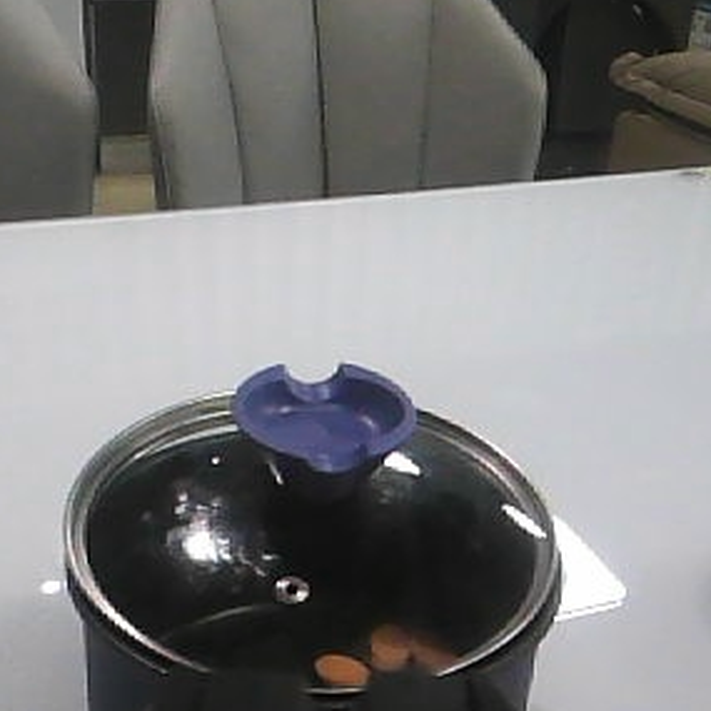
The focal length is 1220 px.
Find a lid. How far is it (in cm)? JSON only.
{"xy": [300, 505], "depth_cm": 40.7}
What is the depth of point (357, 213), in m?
1.00
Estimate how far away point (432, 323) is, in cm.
81.4
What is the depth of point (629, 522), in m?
0.61
